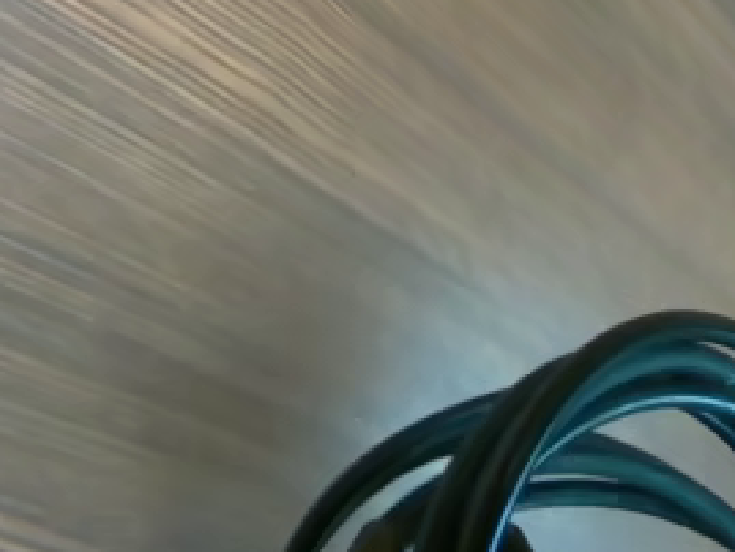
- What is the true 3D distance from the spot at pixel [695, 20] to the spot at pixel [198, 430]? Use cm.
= 24.9
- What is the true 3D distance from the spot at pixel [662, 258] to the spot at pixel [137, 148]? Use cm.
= 21.4
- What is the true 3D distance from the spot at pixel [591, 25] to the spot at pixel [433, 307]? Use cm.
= 12.1
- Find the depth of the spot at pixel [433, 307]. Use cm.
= 30.4
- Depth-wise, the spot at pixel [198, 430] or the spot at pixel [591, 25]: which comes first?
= spot at pixel [198, 430]
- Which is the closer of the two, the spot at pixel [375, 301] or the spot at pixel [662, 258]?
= spot at pixel [375, 301]
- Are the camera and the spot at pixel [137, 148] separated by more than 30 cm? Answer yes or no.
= no
